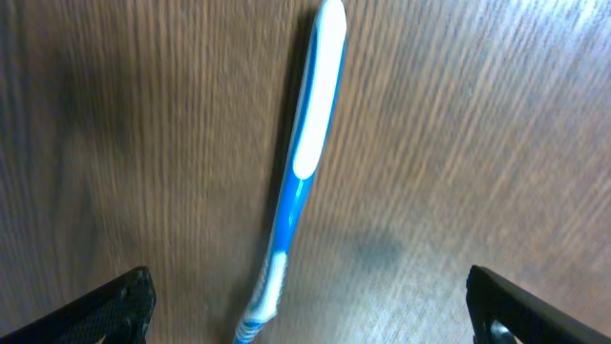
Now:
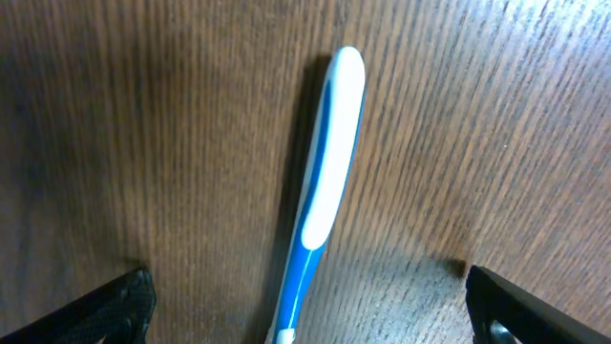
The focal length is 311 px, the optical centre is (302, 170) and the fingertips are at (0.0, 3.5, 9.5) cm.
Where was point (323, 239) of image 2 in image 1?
[311, 169]
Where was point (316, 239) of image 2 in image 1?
[305, 168]
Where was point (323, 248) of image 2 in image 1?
[311, 179]
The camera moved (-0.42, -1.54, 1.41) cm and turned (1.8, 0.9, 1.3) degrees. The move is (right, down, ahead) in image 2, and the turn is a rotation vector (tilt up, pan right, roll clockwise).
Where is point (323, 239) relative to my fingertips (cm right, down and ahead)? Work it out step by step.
Match in image 1: (311, 169)
Lens distortion: small
With the camera's turn undone = (311, 169) rotated by (-1.8, -0.9, -1.3) degrees = (306, 179)
Disparity in y = 179 - 239 = -60 px
Pixels from centre = 179 - 170 = 9 px
Depth = (focal length * move down - pixels from centre * move ahead) / disparity = (311 * (-1.54) - 9 * 1.41) / (-60) = (-478.94 - 12.69) / (-60) = -491.63 / (-60) = 8.2 cm
Right of the camera = (x - centre x) * depth / focal length = (323 - 302) * 8.2 / 311 = 0.6 cm
Down from the camera = (y - centre y) * depth / focal length = (239 - 170) * 8.2 / 311 = 1.8 cm
From the fingertips = (right, down, depth) - fingertips = (0.6, 1.8, 8.2) - (0.0, 3.5, 9.5) = (0.6, -1.7, -1.3) cm
Between the fingers? no
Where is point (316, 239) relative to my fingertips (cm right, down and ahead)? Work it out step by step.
Match in image 1: (305, 168)
Lens distortion: small
With the camera's turn undone = (305, 168) rotated by (-1.8, -0.9, -1.3) degrees = (300, 178)
Disparity in y = 178 - 239 = -61 px
Pixels from centre = 178 - 170 = 8 px
Depth = (focal length * move down - pixels from centre * move ahead) / disparity = (311 * (-1.54) - 8 * 1.41) / (-61) = (-478.94 - 11.28) / (-61) = -490.22 / (-61) = 8.0 cm
Right of the camera = (x - centre x) * depth / focal length = (316 - 302) * 8.0 / 311 = 0.4 cm
Down from the camera = (y - centre y) * depth / focal length = (239 - 170) * 8.0 / 311 = 1.8 cm
From the fingertips = (right, down, depth) - fingertips = (0.4, 1.8, 8.0) - (0.0, 3.5, 9.5) = (0.4, -1.7, -1.5) cm
Between the fingers? no
